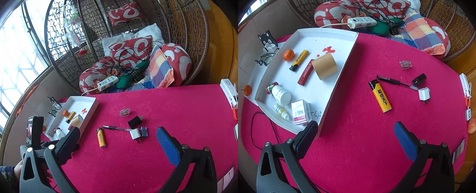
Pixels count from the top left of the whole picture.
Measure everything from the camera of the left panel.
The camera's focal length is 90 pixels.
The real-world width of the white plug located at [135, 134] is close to 2.9cm.
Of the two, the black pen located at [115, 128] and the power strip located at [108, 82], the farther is the power strip.
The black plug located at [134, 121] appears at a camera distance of 29.6cm.
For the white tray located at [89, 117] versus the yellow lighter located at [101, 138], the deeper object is the white tray.
